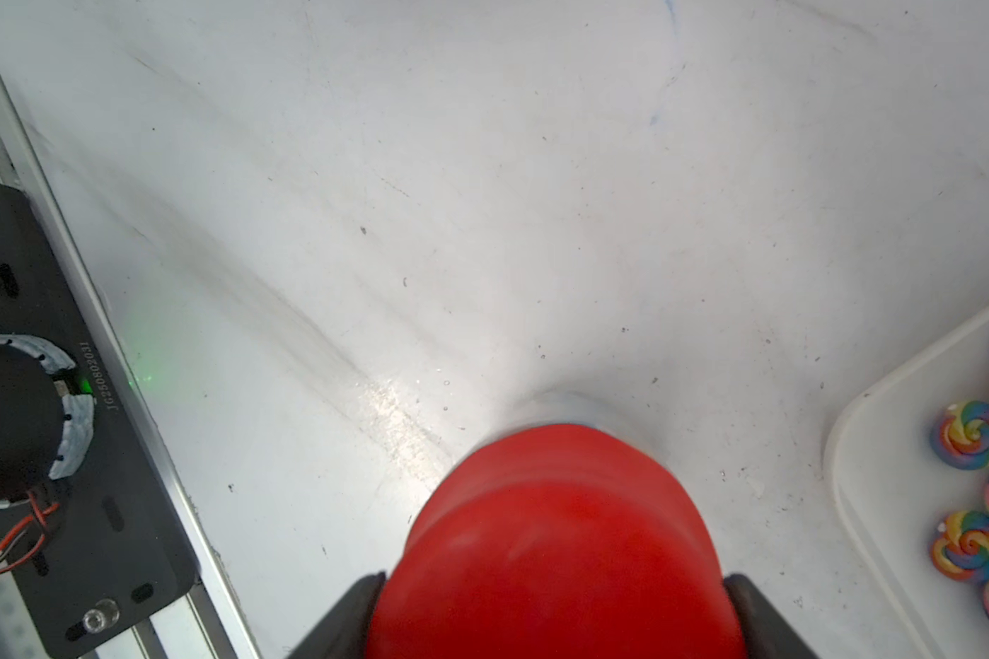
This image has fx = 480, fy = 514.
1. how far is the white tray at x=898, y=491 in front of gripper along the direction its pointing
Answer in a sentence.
Only counting the approach direction, the white tray at x=898, y=491 is forward of the fingertip plane by 0.085 meters.
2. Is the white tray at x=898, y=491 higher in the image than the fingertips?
Yes.
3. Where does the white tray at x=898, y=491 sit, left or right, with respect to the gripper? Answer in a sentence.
The white tray at x=898, y=491 is positioned to the gripper's right.
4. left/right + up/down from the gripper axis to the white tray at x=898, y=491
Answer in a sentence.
To center the white tray at x=898, y=491 on the tool axis, the gripper moves 0.141 meters to the right and 0.053 meters down.
